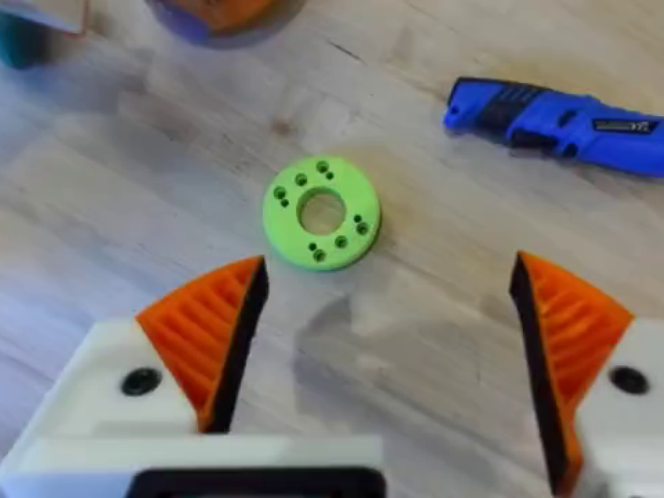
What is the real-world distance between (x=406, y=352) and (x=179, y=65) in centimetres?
29.8

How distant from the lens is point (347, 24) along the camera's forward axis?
425mm

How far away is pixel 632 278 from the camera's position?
0.38 m

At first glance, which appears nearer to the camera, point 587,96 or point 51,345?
point 587,96

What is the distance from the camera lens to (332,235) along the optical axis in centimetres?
38.2

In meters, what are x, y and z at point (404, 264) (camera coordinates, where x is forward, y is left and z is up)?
(0.396, -0.058, -0.013)

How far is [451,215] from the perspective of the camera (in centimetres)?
39.8

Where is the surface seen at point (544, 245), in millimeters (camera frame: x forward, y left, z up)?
(389, -169, 3)

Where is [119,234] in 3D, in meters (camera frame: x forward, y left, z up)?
(0.415, 0.166, 0.012)

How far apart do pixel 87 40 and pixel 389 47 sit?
251 millimetres

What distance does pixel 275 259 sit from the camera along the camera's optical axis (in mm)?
404

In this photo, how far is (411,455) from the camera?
0.38 m

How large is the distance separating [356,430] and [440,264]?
0.14 m

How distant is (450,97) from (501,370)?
215 millimetres

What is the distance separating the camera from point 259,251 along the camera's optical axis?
405mm

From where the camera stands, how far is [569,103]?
1.191ft

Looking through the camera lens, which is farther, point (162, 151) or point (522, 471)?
point (162, 151)

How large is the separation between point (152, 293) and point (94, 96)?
0.562 ft

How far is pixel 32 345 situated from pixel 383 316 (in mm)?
268

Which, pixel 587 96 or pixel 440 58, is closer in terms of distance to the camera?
pixel 587 96

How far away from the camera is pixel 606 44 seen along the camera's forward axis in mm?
406
